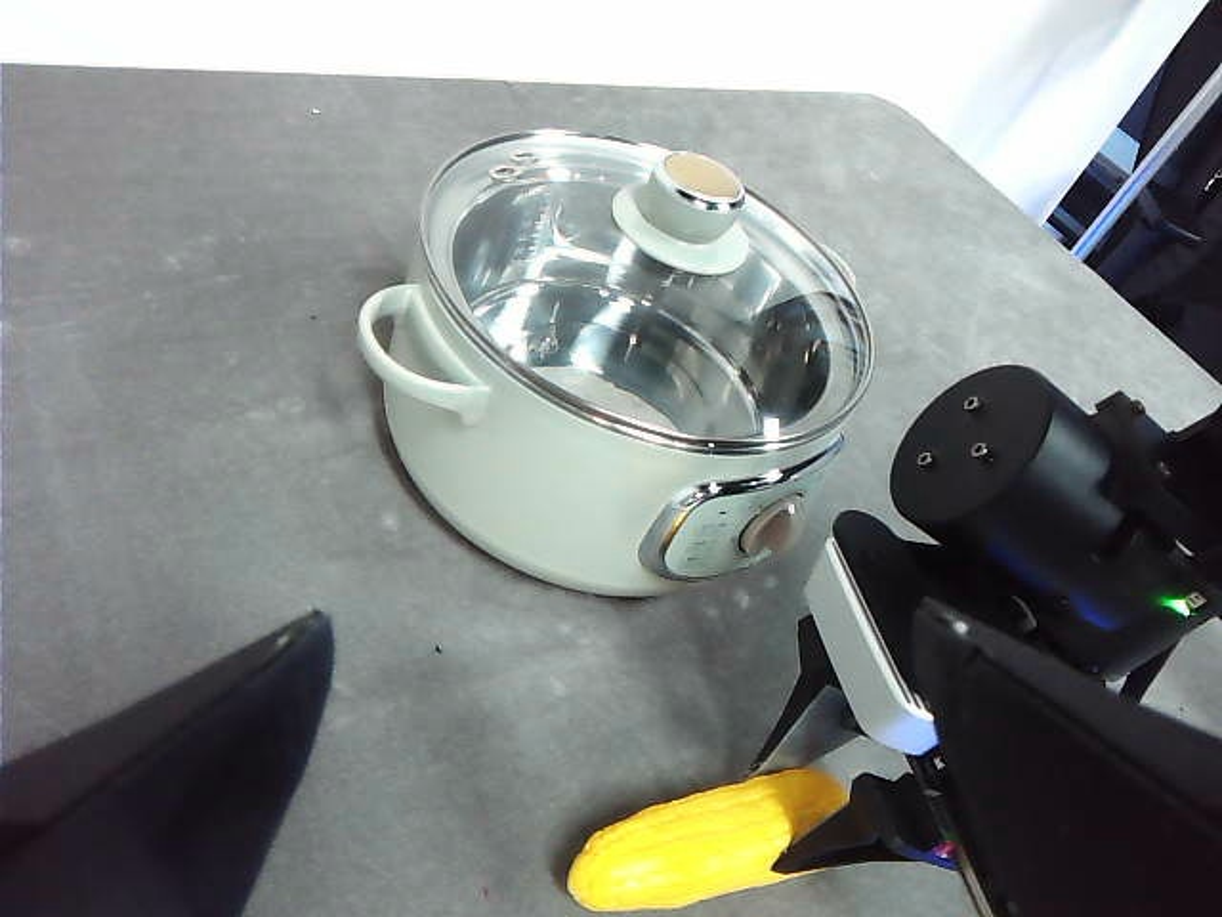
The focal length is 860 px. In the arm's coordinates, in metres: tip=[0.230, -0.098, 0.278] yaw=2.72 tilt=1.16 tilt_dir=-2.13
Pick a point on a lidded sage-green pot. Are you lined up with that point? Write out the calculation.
Lidded sage-green pot: at (575, 480)
Going straight down, the gripper lands: below the image
Gap right in the image ≈ 0.027 m
Gap up in the image ≈ 0.187 m
Image right, in the arm's axes = (cos(yaw), sin(yaw)) = (cos(2.72), sin(2.72)) = (-0.912, 0.409)
Image up, in the arm's axes = (-sin(yaw), cos(yaw)) = (-0.409, -0.912)
Move = gap right * image right + gap up * image up = 0.027 * (-0.912, 0.409) + 0.187 * (-0.409, -0.912) = (-0.101, -0.160) m
Target = tip + move = (0.230, -0.098) + (-0.101, -0.160) = (0.129, -0.258) m
Length of the move = sqrt((-0.101)^2 + (-0.160)^2) = 0.189 m
Lined up (within 0.02 m)? 0.189 >= 0.02, so no
